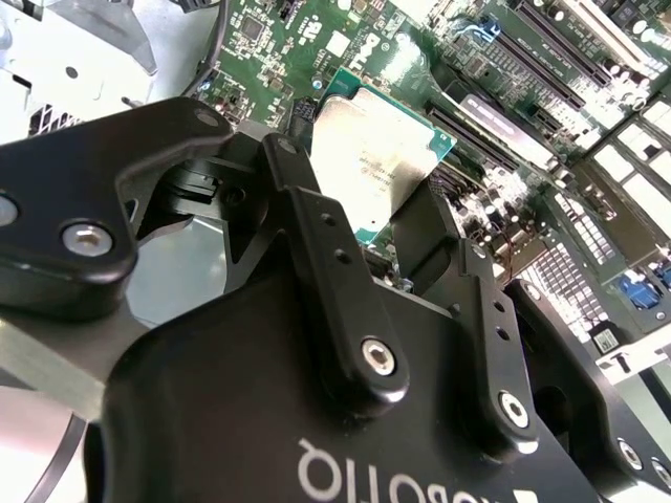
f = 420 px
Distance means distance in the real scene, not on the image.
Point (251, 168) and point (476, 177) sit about 27 centimeters from each other.
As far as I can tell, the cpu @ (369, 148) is 15 centimeters from the camera.
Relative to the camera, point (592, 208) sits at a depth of 30 centimeters.
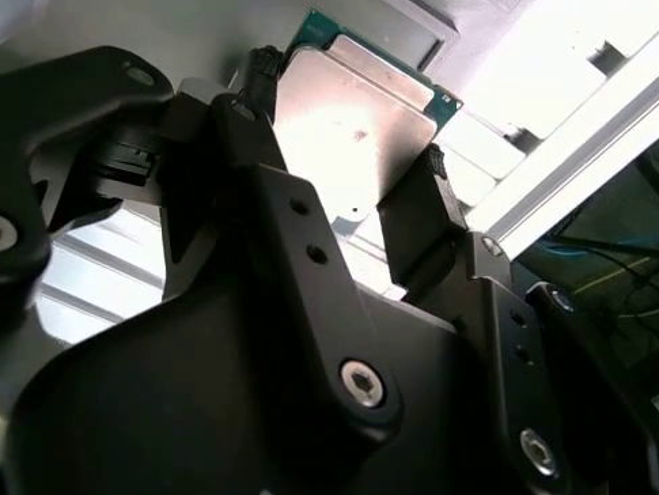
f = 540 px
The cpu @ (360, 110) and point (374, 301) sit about 7 centimeters from each other.
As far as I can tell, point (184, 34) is 18 centimeters from the camera.
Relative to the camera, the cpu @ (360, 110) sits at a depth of 14 centimeters.
